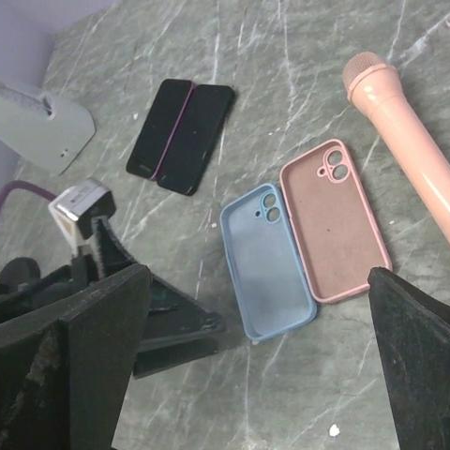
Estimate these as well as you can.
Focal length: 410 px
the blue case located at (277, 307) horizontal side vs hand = Right
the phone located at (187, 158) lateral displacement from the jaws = 10 centimetres to the left
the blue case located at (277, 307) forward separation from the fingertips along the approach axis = 11 centimetres
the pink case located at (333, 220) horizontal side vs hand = Right
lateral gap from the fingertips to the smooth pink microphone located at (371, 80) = 9 centimetres to the right
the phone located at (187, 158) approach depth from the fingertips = 31 centimetres
